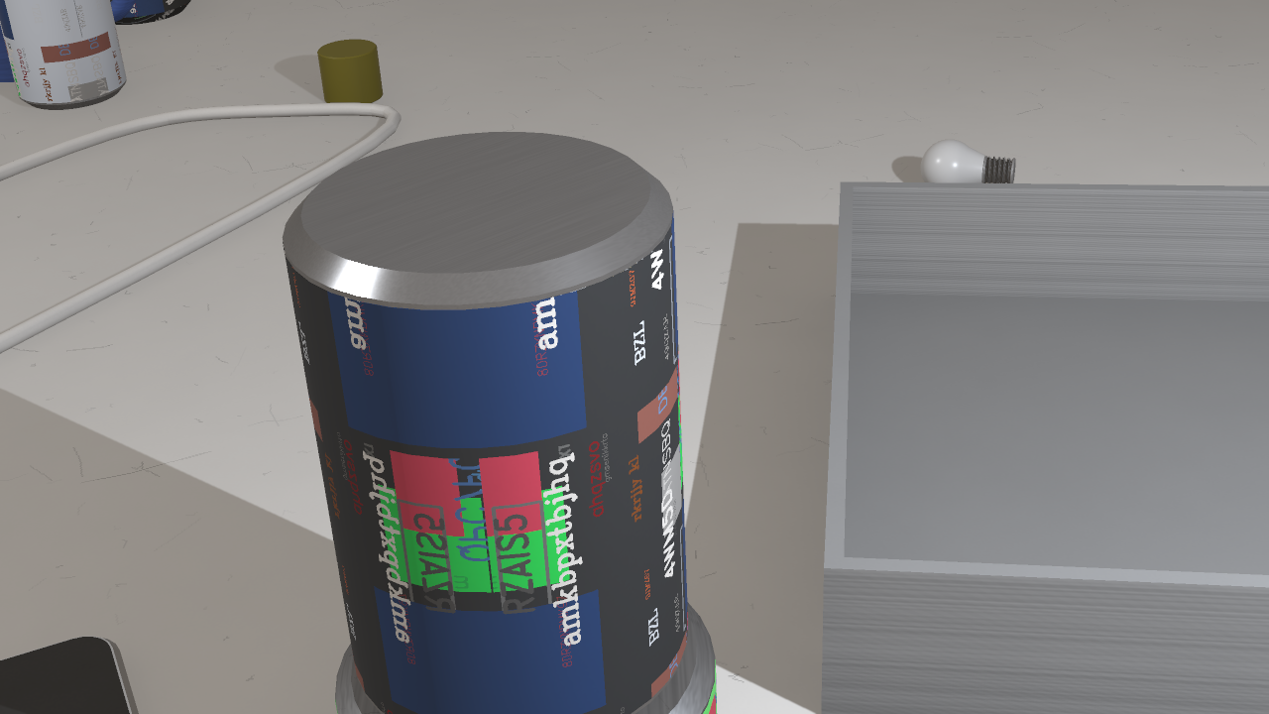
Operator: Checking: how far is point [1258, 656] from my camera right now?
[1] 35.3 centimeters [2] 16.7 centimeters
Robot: [1] 35.3 centimeters
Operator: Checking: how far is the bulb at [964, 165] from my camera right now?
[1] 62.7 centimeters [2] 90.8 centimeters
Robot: [1] 62.7 centimeters
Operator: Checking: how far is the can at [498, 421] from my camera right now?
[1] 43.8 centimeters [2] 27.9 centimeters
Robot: [2] 27.9 centimeters
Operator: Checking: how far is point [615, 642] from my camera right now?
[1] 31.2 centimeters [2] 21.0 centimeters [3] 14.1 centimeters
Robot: [1] 31.2 centimeters
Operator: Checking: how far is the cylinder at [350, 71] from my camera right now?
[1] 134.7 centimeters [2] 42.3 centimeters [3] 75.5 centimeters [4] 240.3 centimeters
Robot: [3] 75.5 centimeters
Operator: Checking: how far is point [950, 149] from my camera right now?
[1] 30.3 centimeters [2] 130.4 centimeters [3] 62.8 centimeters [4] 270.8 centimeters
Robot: [3] 62.8 centimeters
